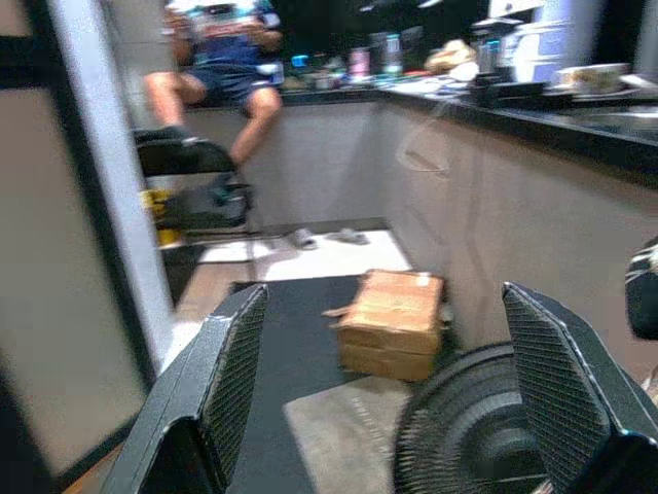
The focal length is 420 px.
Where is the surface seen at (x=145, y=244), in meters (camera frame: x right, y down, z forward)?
(-0.513, -0.003, 1.150)

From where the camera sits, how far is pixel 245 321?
0.298ft

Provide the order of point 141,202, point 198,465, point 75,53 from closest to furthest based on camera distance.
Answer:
point 198,465
point 75,53
point 141,202

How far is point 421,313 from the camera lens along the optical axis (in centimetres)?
126.0

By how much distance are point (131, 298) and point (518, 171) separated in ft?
3.164

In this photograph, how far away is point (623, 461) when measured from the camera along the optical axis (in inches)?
2.72

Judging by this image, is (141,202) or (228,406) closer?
(228,406)

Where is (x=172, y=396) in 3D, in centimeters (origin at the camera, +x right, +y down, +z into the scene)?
(-2.7, 2.6, 7.1)

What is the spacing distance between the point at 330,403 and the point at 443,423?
2.378ft

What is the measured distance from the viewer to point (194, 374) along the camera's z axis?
2.94 inches

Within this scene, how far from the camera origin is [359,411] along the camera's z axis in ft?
3.862

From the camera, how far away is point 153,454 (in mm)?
61

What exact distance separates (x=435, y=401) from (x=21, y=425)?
0.846m

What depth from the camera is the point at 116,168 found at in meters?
1.010

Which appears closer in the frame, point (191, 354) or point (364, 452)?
point (191, 354)

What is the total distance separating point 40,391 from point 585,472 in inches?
42.82

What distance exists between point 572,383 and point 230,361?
0.210 feet

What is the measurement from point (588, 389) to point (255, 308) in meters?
0.070

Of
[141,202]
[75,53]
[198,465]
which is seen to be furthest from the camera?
[141,202]

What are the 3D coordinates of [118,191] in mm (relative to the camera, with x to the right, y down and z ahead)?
(-518, -130, 1014)

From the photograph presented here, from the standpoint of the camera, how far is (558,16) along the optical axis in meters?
1.230

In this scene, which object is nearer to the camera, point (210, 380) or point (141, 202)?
point (210, 380)

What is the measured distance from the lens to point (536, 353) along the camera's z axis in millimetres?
92
